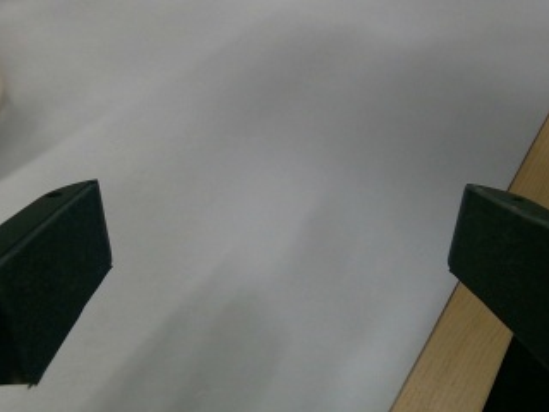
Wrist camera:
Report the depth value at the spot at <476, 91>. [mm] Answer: 232mm
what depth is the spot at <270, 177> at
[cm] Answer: 17.6cm
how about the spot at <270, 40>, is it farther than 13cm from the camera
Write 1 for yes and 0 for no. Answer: 1
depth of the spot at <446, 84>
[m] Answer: 0.232m
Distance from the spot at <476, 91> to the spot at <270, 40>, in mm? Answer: 130mm
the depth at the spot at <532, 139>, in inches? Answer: 8.4in
